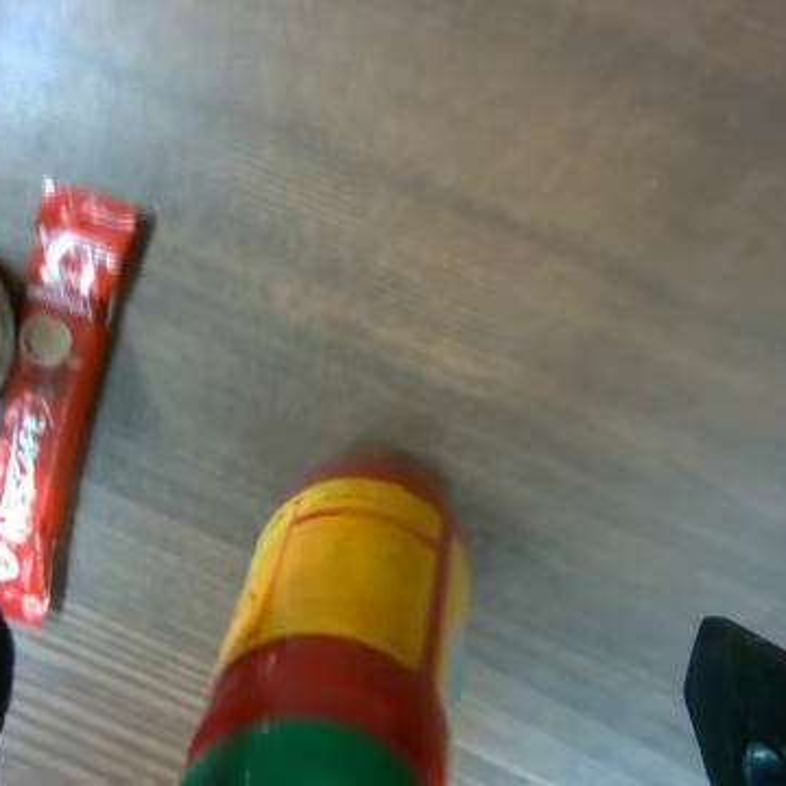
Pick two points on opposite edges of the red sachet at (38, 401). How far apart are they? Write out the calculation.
Actual span ~ 2.8 cm
Edge pixels: (4, 394), (87, 413)
Apparent span = sqrt((87 - 4)**2 + (413 - 394)**2) = 85 px
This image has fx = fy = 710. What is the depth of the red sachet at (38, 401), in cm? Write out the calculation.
Distance from the camera = focal length * actual span / apparent span = 710 * 2.8 / 85 = 23.4 cm
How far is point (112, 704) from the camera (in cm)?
26.7
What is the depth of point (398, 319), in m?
0.23
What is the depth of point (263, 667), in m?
0.13
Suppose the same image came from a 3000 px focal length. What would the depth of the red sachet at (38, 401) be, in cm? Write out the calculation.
Distance from the camera = focal length * actual span / apparent span = 3000 * 2.8 / 85 = 98.8 cm
